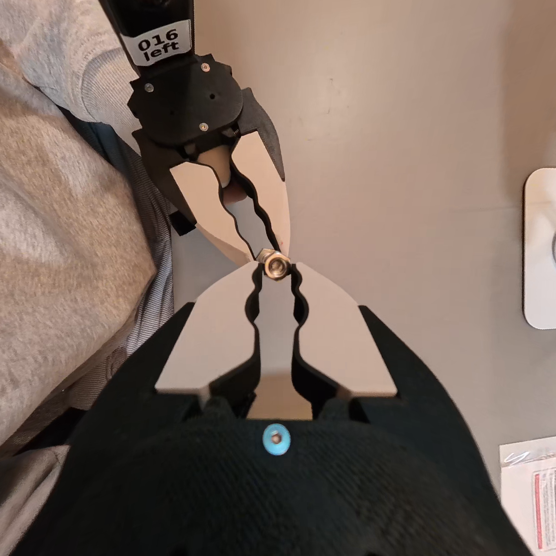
Depth order question: does the spot at pixel (212, 98) come after the spot at pixel (284, 481) going away from the camera? Answer: yep
Estimate how far from the lens the spot at pixel (535, 375) is. Don't use digits. Answer: thirteen inches
What distance is there between the spot at pixel (205, 155) and the spot at pixel (496, 549)? Don't use digits. Answer: nine inches
Depth check: is the spot at pixel (496, 549) in front of the spot at pixel (205, 155) from the camera's point of view? Answer: yep
Please tell me the depth of the spot at pixel (67, 11) as seen from the camera. Don't use digits. Answer: seven inches
camera to the spot at pixel (424, 272) distance pls
Don't use digits. Answer: twelve inches
Q: distance between the spot at pixel (535, 375) and the spot at pixel (424, 272)? Don't use digits. Answer: nine inches
